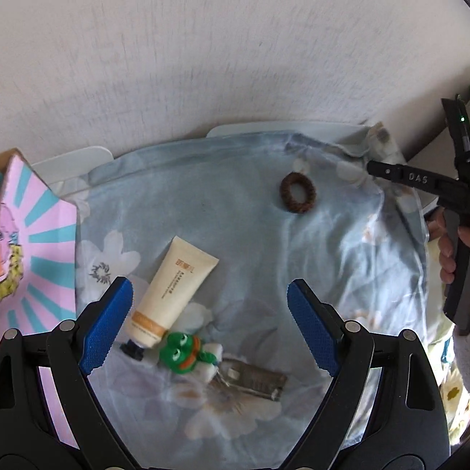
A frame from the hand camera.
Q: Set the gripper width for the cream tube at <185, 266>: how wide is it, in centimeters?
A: Probably around 3.7 centimeters.
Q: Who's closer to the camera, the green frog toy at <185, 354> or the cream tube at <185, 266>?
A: That's the green frog toy.
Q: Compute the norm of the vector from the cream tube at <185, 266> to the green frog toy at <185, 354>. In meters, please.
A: approx 0.080 meters
